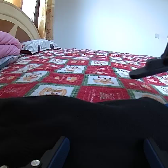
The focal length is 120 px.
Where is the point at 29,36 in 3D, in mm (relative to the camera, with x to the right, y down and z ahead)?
(-682, -602, 1326)

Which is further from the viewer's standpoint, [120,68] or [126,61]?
[126,61]

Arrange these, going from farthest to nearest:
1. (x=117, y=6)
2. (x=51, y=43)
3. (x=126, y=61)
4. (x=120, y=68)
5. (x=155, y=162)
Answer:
1. (x=117, y=6)
2. (x=51, y=43)
3. (x=126, y=61)
4. (x=120, y=68)
5. (x=155, y=162)

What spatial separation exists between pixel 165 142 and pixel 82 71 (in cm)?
33.7

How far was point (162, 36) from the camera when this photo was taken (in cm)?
200.8

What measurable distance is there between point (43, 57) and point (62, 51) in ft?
1.495

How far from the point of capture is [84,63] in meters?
0.515

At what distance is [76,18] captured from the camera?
6.653ft

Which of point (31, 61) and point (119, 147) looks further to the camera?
point (31, 61)

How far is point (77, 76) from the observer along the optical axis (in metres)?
0.330

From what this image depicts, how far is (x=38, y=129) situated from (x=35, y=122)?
0.035 feet

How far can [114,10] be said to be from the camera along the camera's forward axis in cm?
193.6

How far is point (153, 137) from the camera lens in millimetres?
101

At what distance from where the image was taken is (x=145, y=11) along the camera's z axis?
6.126 ft

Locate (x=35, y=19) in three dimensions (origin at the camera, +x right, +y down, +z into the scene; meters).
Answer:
(-0.745, -0.978, 1.540)

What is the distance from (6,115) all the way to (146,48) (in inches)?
99.11

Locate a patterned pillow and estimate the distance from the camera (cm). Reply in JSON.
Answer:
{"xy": [38, 44], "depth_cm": 97.7}

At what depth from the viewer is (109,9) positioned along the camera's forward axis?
1.935m
